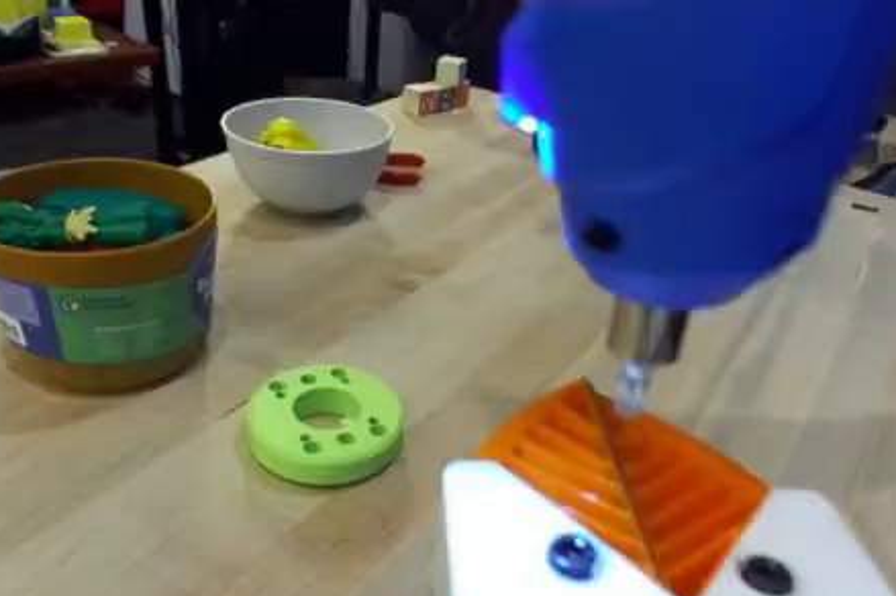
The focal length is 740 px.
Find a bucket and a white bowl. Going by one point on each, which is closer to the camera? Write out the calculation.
Bucket: at (103, 309), depth ≈ 40.3 cm
White bowl: at (313, 182), depth ≈ 62.1 cm
Comparison: 40.3 < 62.1
Closer to the camera: bucket
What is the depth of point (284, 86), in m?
2.365
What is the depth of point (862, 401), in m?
0.505
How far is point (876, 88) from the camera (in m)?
0.096
